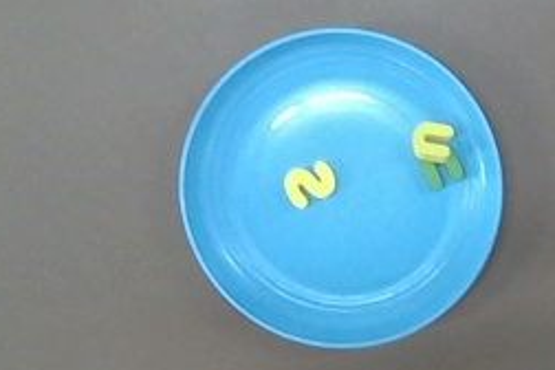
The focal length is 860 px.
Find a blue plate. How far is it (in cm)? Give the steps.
Location: (364, 267)
Edges: (181, 188), (501, 188)
Span in pixels = 501 − 181 = 320 px
Actual span ≈ 19.6 cm
Depth = focal length × actual span / span in pixels = 860 × 19.6 / 320 = 52.7 cm
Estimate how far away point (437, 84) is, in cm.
51.5
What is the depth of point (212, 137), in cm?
53.1
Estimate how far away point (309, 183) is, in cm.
53.4
